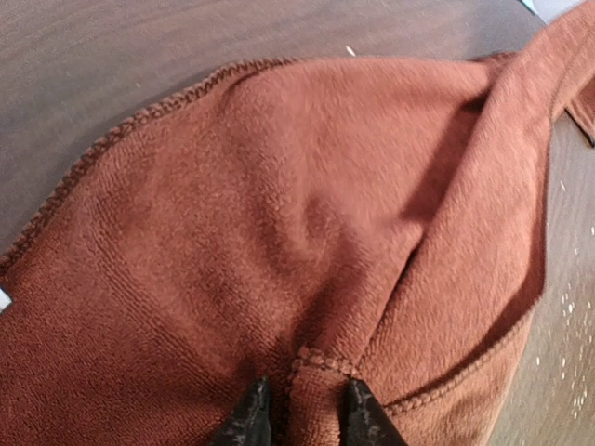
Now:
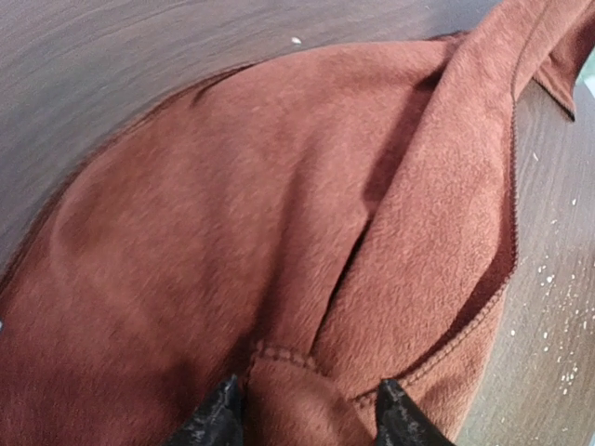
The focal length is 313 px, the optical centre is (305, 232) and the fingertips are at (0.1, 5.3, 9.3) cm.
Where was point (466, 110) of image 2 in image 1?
[509, 131]
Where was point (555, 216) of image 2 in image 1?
[577, 245]
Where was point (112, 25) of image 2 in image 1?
[148, 13]
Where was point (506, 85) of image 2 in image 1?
[544, 109]
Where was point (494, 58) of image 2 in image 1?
[536, 81]
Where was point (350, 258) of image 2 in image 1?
[404, 270]
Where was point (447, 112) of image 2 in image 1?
[496, 131]
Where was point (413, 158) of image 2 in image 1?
[467, 172]
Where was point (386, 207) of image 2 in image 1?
[441, 220]
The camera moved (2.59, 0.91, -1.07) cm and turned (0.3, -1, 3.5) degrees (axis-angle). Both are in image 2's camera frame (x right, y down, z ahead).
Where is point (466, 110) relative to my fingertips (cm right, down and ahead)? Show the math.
In image 1: (509, 131)
Lens distortion: too large to triangulate
Depth by eye ≈ 16.6 cm
Right of the camera ≈ 9.9 cm
Down from the camera ≈ -7.6 cm
Offset = (right, down, depth) - fingertips = (9.9, -7.6, 16.6) - (0.1, 5.3, 9.3) = (9.8, -12.9, 7.3) cm
Between the fingers? no
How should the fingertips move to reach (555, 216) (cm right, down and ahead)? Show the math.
In image 1: (577, 245)
Lens distortion: too large to triangulate
Depth by eye ≈ 19.6 cm
Right of the camera ≈ 20.1 cm
Down from the camera ≈ -1.2 cm
Offset = (right, down, depth) - fingertips = (20.1, -1.2, 19.6) - (0.1, 5.3, 9.3) = (20.0, -6.5, 10.3) cm
Between the fingers? no
